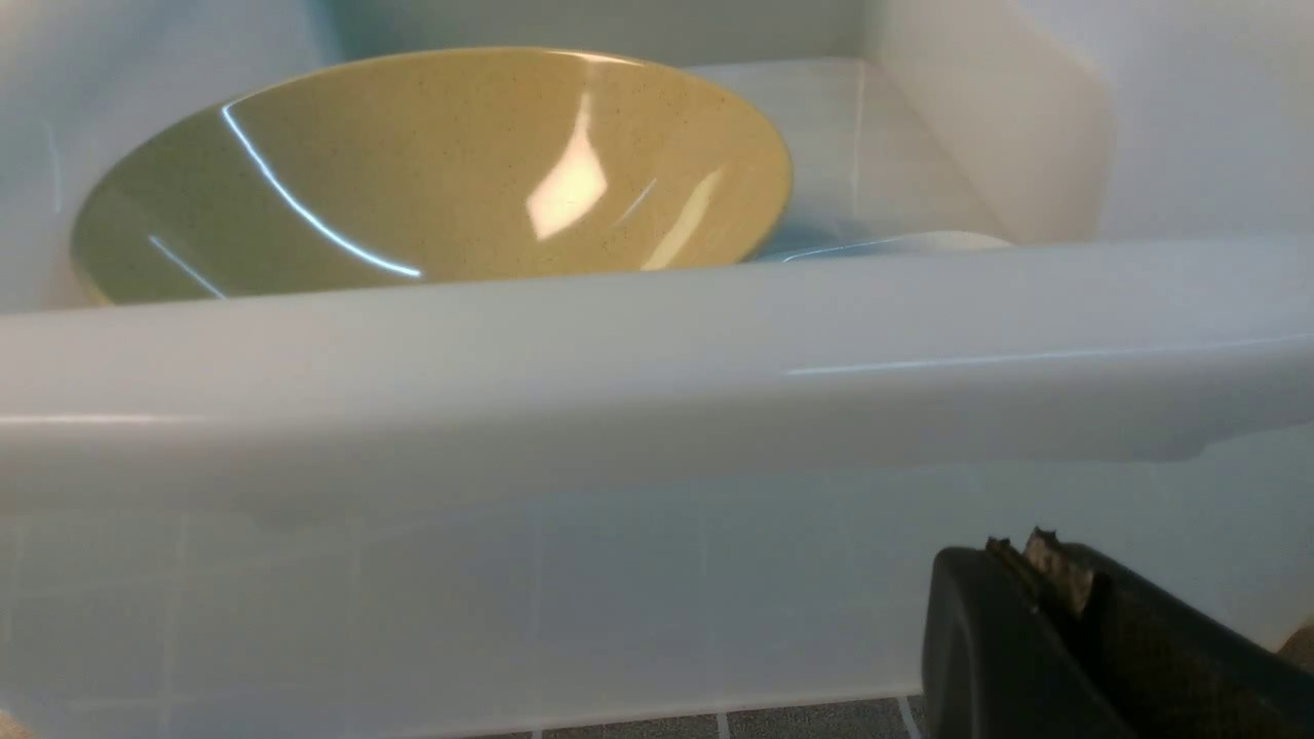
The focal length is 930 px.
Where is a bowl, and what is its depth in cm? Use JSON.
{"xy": [430, 174], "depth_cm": 38.3}
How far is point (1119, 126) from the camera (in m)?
0.349
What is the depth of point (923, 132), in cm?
53.1
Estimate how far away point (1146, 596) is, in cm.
10.0
